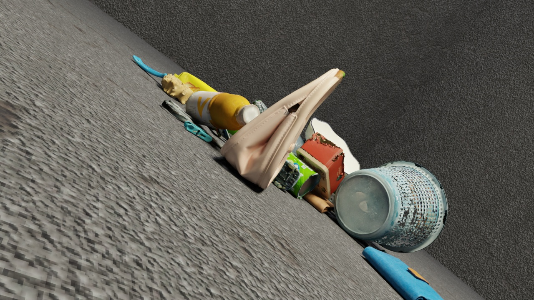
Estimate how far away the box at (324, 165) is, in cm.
87.4
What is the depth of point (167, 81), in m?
0.937
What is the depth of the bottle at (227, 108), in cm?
71.4
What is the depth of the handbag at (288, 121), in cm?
64.4
